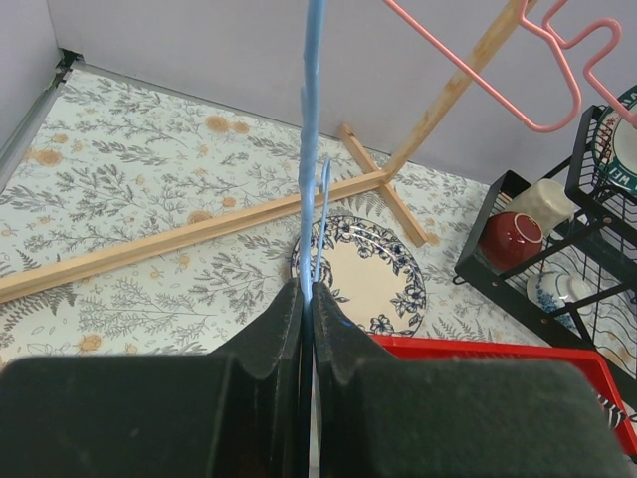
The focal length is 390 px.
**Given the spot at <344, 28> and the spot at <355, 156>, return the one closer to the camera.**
spot at <344, 28>

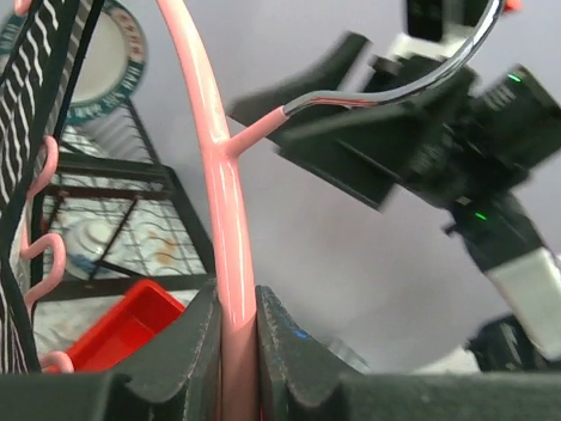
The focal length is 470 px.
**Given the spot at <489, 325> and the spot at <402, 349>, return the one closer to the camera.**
spot at <489, 325>

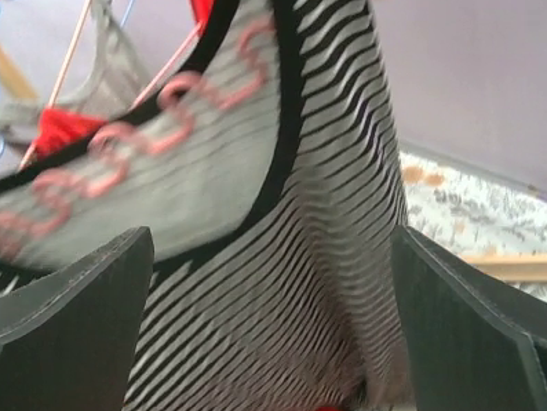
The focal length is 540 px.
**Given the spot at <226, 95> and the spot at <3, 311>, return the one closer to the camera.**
spot at <3, 311>

